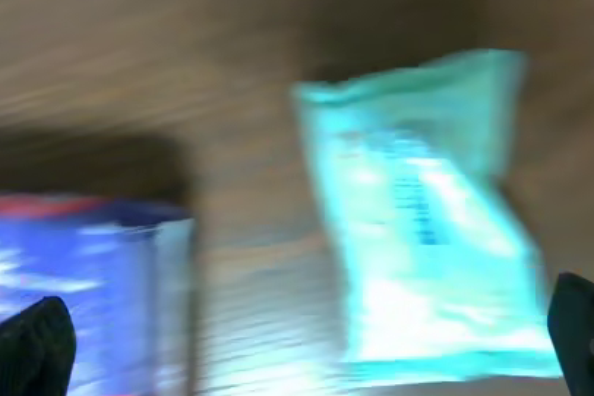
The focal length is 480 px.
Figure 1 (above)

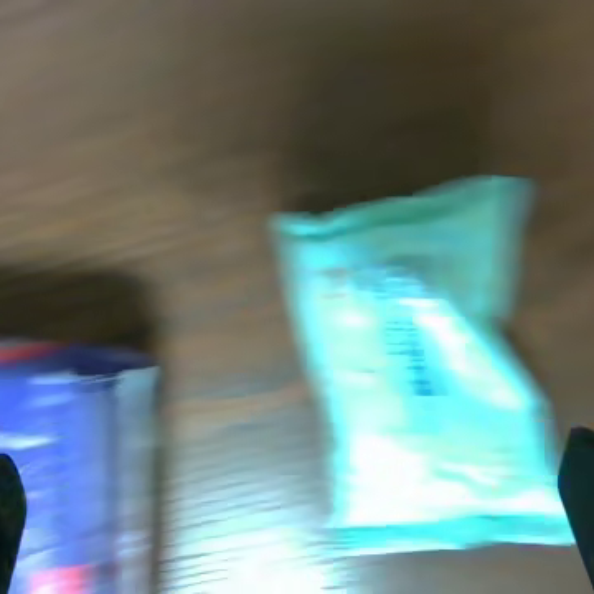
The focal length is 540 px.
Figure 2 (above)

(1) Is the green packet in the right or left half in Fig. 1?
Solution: right
